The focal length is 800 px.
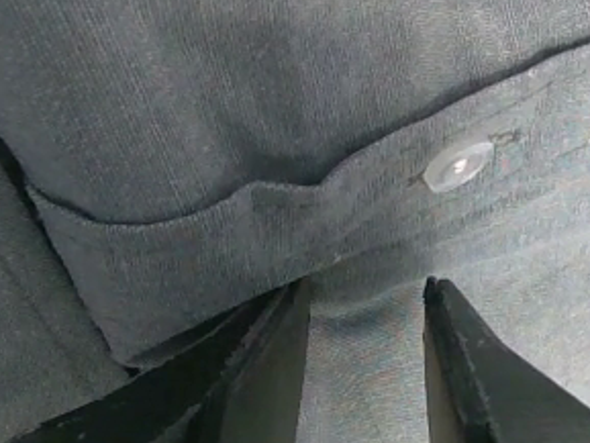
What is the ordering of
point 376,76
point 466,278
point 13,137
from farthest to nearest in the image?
point 466,278, point 376,76, point 13,137

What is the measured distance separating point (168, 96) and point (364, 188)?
4.3 centimetres

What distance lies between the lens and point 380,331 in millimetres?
161

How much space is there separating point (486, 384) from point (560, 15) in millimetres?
83

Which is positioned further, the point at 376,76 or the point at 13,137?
the point at 376,76

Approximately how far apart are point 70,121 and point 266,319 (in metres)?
0.039

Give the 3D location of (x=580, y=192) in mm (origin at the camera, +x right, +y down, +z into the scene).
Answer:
(65, -6, 176)

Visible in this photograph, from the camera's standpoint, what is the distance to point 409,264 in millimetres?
156

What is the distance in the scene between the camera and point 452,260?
0.532 feet

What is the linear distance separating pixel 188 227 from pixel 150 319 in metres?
0.017

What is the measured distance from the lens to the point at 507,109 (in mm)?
149

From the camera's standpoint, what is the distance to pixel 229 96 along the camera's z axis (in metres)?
0.113

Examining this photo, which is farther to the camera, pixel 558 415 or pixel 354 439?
pixel 354 439

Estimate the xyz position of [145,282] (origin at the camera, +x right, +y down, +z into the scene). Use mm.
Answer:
(-21, 9, 120)

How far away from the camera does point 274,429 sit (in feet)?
0.371

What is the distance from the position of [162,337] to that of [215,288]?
1.2cm

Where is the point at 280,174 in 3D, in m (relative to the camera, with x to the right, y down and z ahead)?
(-0.002, -0.007, 0.126)

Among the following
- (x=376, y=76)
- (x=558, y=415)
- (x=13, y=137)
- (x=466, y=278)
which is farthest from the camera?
(x=466, y=278)

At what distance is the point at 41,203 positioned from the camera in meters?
0.110

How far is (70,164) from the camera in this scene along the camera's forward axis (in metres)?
0.107

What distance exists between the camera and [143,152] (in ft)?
0.355
